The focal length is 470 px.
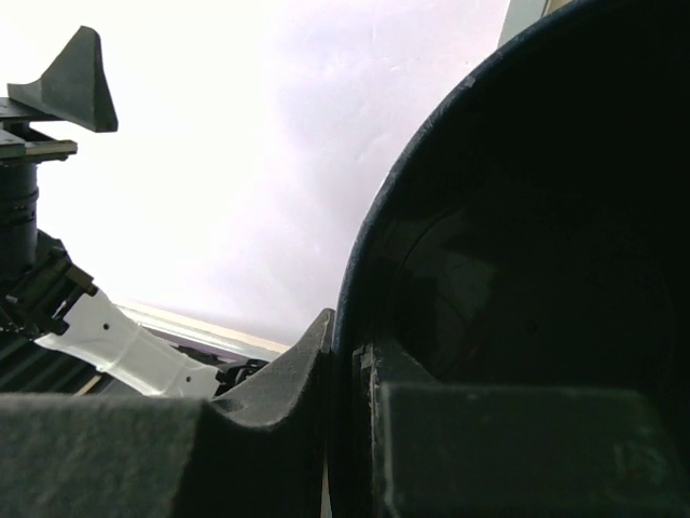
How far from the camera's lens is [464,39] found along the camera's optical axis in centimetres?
55.3

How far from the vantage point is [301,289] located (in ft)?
2.62

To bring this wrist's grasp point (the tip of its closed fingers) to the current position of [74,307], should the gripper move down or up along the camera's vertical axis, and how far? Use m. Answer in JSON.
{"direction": "down", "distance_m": 0.027}

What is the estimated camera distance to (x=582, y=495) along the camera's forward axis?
0.03m

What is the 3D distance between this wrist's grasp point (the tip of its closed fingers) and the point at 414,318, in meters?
0.03

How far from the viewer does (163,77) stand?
68.7 cm

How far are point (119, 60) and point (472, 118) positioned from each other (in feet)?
2.35

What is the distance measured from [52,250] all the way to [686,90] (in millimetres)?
499

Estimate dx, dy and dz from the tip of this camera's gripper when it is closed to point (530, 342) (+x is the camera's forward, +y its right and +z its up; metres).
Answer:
(0.035, 0.074, -0.015)

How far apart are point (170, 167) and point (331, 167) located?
0.27 meters

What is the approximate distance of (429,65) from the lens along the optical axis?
577mm

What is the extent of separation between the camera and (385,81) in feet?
1.97

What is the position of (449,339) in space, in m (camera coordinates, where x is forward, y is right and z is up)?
(0.175, 0.040, -0.030)

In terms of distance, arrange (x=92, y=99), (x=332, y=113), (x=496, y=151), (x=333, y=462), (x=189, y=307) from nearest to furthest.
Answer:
(x=333, y=462)
(x=496, y=151)
(x=92, y=99)
(x=332, y=113)
(x=189, y=307)

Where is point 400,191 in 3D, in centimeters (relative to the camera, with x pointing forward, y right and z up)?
(11.5, 1.4, 1.7)

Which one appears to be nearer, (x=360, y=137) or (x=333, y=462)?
(x=333, y=462)

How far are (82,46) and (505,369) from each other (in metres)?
0.38

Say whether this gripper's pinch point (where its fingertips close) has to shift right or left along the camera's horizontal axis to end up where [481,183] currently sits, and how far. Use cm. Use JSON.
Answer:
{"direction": "right", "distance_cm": 4.7}

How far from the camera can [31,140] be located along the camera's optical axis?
389mm

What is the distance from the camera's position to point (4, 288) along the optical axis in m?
0.42

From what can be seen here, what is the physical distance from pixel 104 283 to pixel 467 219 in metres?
0.92

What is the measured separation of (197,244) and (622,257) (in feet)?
2.39

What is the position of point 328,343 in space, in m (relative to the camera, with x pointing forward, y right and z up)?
(0.110, -0.004, -0.020)

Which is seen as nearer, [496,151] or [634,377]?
[496,151]

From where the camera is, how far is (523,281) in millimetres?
181

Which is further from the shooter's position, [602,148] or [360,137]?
[360,137]

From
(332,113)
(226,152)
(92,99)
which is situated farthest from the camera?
(226,152)
